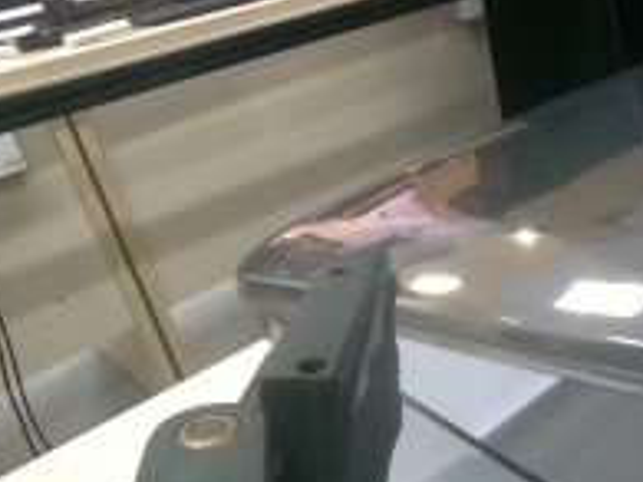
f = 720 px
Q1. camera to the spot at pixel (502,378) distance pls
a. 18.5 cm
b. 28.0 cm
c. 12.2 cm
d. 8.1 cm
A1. b.

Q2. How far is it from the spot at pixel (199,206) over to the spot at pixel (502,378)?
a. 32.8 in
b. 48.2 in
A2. b.

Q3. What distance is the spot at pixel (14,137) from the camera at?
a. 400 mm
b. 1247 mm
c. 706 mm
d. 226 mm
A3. b.

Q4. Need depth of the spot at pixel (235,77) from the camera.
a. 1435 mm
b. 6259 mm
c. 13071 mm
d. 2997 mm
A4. a.

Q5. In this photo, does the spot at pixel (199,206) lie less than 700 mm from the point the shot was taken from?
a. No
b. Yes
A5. a.

